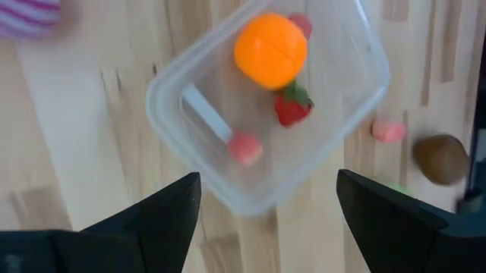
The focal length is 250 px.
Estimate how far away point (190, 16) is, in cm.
18.8
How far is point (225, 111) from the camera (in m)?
0.21
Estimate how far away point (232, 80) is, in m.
0.21
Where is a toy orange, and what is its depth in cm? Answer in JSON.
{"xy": [270, 46], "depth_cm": 16.6}
